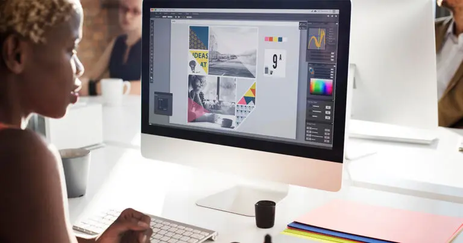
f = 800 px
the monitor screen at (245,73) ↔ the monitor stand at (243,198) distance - 1.1 ft.
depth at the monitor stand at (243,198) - 6.9 ft.
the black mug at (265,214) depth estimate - 6.3 ft.
